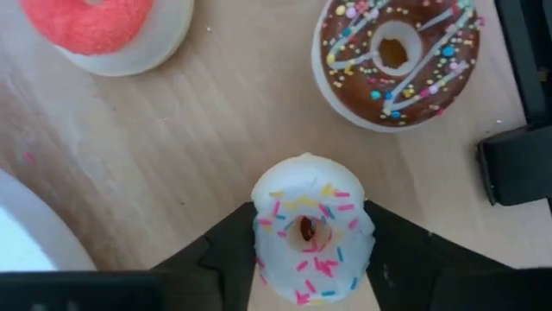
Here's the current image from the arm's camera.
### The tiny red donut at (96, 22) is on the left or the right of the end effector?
Left.

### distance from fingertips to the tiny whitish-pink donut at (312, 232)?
1.3 cm.

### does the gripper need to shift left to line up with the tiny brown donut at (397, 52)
No.

